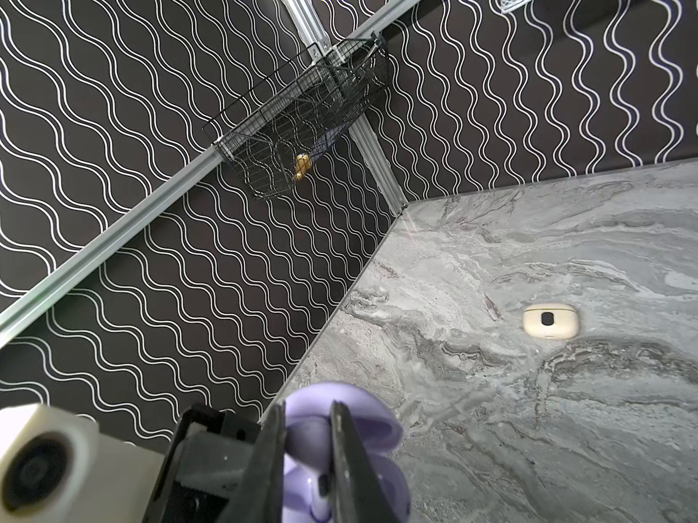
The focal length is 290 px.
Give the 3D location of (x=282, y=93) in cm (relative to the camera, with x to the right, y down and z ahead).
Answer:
(-14.5, -33.1, 59.2)

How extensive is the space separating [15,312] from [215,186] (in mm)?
325

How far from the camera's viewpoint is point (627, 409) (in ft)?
1.067

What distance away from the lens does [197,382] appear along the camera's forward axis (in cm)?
49.9

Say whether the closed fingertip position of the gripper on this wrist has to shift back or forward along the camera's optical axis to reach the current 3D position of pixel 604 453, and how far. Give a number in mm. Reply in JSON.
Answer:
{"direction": "forward", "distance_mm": 216}

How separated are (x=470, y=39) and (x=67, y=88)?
659 mm

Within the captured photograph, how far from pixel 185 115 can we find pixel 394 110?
47.0 cm

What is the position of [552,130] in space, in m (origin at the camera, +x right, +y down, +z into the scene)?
(0.364, -0.226, 0.590)

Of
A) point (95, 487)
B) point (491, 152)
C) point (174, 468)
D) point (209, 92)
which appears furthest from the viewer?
point (491, 152)

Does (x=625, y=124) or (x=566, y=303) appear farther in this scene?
(x=625, y=124)

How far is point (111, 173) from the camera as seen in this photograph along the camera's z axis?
39.6 centimetres

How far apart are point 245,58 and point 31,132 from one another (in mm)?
377

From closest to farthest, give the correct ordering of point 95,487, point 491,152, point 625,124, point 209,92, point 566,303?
point 95,487, point 566,303, point 209,92, point 625,124, point 491,152

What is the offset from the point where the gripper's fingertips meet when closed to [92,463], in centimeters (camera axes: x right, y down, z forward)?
(-8.4, 2.5, 0.6)

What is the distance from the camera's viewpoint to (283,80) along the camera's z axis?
61.2 cm

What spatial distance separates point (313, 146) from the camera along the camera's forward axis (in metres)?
0.612

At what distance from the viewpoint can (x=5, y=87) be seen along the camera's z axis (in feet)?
1.016

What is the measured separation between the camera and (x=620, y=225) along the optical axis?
473mm

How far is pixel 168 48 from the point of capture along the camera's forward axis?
1.466 feet

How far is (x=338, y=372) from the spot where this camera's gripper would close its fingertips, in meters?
0.452

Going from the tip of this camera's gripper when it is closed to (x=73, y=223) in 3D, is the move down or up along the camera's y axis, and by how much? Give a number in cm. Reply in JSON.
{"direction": "up", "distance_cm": 9.9}

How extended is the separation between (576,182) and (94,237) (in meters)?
0.800

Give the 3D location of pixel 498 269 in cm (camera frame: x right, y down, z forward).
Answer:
(23.8, 1.2, 51.8)

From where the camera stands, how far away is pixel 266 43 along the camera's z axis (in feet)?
1.912

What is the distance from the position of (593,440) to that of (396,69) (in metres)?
0.657

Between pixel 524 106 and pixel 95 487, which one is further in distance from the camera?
pixel 524 106

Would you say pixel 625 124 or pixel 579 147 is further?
pixel 579 147
